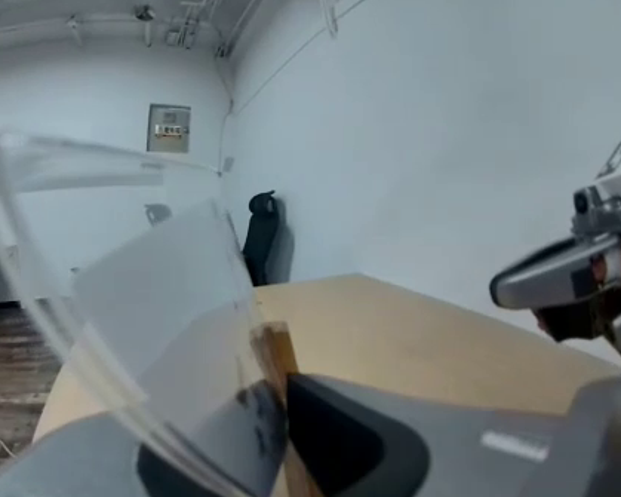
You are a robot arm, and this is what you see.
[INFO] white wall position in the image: x=452, y=110
